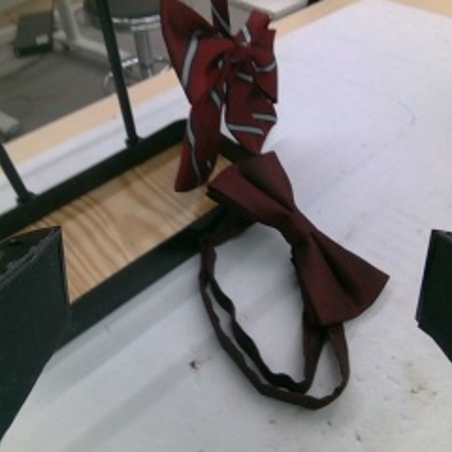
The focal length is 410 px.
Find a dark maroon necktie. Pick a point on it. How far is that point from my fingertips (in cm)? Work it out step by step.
Where the fingertips would meet: at (239, 248), depth: about 11.2 cm
Dark maroon necktie: at (341, 283), depth: about 23.8 cm
Ahead = object depth - fingertip depth = 23.8 - 11.2 = 12.6 cm
Right of the fingertips: about 7.2 cm
Down from the fingertips: about 2.8 cm
Distance = sqrt(ahead^2 + right^2 + down^2) = sqrt(12.6^2 + 7.2^2 + 2.8^2) = 14.8 cm
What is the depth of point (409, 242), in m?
0.268
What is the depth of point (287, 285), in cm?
25.3
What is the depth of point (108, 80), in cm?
172.2
